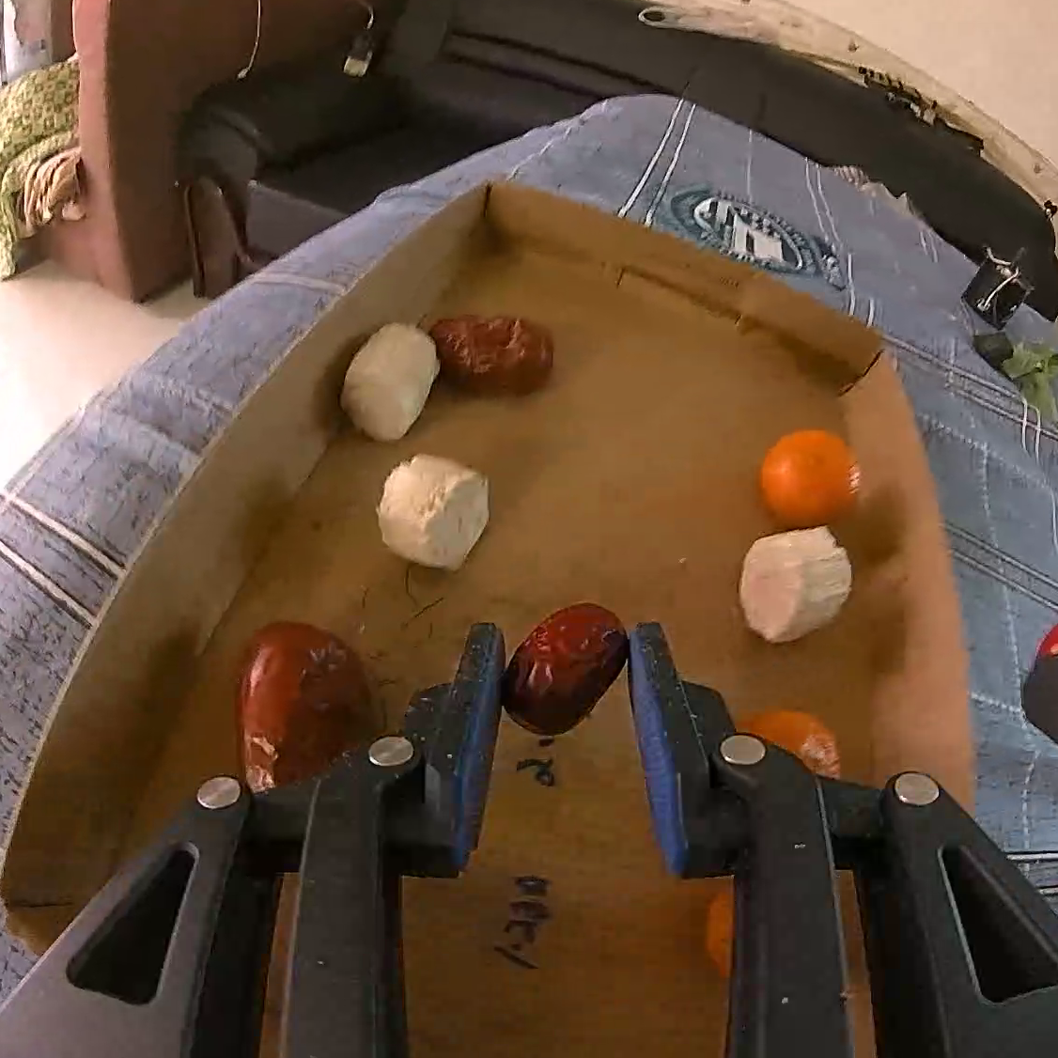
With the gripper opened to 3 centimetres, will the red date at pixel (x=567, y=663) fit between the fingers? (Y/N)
Y
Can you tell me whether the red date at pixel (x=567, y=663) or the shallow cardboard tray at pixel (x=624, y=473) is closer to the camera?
red date
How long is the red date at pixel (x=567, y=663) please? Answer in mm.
29
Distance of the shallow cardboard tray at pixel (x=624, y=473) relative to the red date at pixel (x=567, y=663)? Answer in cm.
9.1
